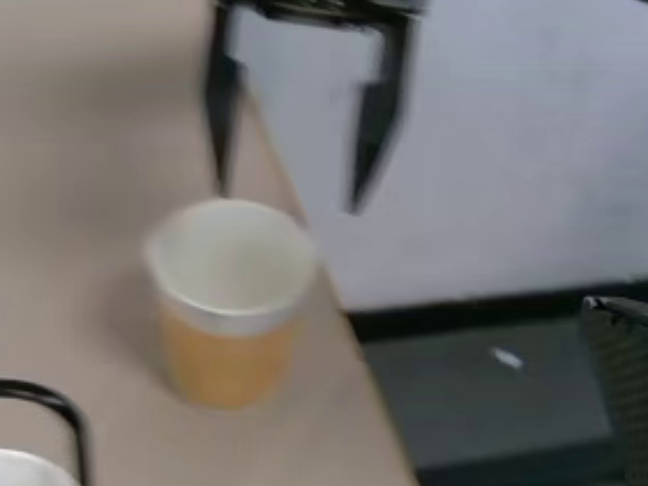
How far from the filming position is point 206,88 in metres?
0.359

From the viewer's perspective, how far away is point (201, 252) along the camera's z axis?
0.433 meters

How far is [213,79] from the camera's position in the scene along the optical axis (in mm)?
357

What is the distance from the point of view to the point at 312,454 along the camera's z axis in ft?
1.392

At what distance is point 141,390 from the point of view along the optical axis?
434mm

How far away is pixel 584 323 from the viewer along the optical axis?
110mm

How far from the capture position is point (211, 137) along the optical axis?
364mm

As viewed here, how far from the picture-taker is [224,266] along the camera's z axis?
1.439 feet

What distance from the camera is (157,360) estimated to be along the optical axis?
1.467ft
